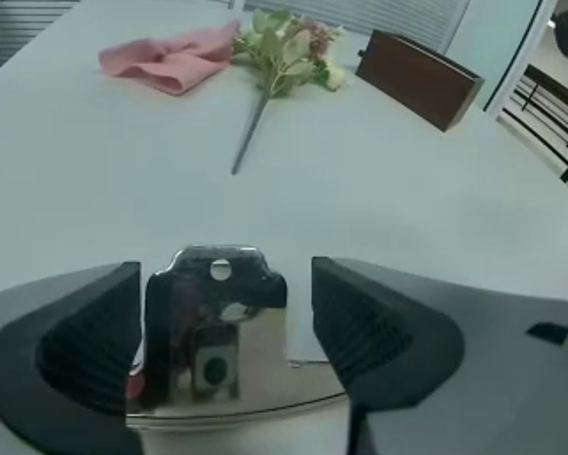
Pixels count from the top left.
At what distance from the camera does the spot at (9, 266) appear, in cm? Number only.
10.3
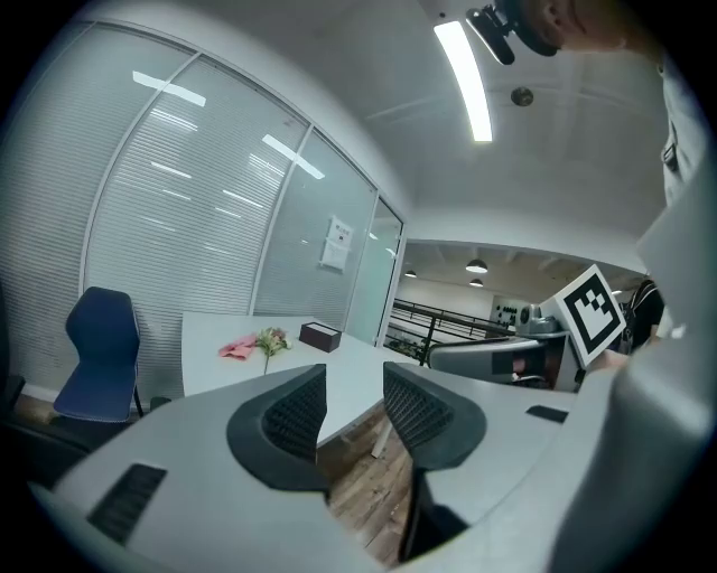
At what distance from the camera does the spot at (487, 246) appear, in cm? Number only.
203.9
